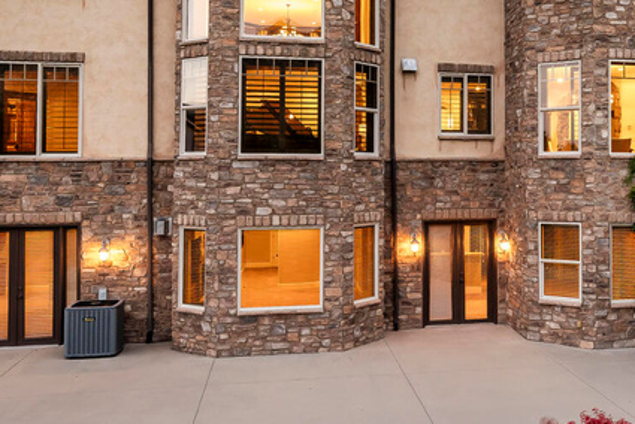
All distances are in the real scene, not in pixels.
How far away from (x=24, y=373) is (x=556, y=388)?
816cm

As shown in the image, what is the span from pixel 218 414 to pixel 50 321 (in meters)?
5.47

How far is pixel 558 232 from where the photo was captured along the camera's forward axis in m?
11.0

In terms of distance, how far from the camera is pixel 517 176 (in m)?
11.6

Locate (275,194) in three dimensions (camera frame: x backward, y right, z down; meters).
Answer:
(-11.27, -0.60, -0.36)

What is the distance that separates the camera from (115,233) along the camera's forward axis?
497 inches

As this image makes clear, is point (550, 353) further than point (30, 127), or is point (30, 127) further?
point (30, 127)

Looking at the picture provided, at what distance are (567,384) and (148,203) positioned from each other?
807 cm

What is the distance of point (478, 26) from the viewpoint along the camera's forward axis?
1205 cm

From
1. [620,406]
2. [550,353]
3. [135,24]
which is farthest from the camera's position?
[135,24]

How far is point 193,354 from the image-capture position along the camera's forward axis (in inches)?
467

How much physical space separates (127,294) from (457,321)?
627 centimetres

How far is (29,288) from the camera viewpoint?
42.6 feet

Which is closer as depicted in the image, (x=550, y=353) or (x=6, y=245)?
(x=550, y=353)

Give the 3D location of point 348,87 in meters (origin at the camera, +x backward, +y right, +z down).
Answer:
(-11.25, 0.64, -2.31)

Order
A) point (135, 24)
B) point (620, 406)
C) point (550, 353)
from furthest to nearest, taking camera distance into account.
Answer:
point (135, 24), point (550, 353), point (620, 406)

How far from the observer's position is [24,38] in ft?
40.9

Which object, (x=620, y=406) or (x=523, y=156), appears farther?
(x=523, y=156)

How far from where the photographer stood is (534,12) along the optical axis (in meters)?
10.9

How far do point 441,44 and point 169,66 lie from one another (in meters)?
5.23

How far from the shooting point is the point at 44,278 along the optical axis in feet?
42.5

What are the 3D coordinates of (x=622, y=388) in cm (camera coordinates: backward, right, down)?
(-846, 439, 255)

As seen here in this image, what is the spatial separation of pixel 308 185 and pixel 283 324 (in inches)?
95.7
